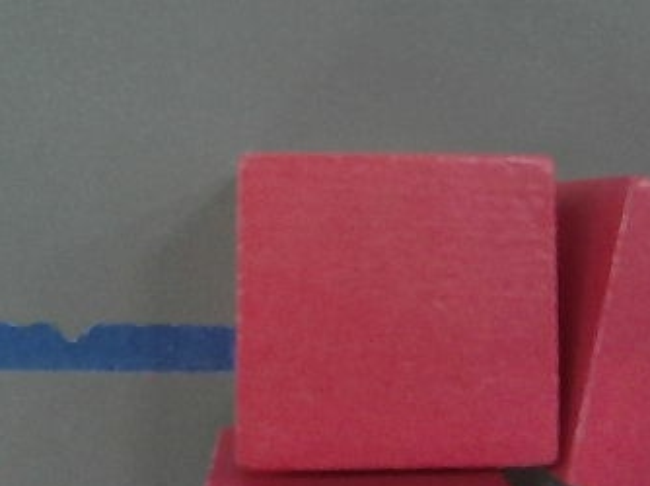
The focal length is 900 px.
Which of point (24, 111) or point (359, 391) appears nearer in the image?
point (359, 391)

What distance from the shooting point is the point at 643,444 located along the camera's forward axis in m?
0.148

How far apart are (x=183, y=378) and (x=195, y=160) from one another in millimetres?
46

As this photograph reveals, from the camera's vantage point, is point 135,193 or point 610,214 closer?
point 610,214

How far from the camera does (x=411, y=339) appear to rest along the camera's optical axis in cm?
14.3

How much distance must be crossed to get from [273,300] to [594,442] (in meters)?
0.056

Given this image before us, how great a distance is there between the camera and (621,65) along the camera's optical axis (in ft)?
0.647

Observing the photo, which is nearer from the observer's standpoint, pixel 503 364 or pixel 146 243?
pixel 503 364

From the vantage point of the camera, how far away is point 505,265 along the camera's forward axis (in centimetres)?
14.4

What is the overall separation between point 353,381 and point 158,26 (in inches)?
3.58

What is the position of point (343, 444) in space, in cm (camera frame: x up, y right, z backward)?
(-3.1, 0.3, -14.2)

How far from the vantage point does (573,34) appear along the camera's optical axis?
196mm

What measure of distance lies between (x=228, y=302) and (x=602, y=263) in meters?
0.078

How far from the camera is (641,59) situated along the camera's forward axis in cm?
19.7

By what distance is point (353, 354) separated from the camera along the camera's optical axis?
14.2 cm

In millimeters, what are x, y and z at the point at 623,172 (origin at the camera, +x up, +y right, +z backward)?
(16, 65, -198)

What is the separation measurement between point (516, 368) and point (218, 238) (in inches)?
2.88

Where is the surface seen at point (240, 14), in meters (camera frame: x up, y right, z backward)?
(0.049, -0.018, -0.190)

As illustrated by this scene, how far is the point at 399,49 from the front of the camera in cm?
19.3

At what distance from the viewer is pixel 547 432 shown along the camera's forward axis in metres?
0.144

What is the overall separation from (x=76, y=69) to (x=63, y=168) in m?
0.021
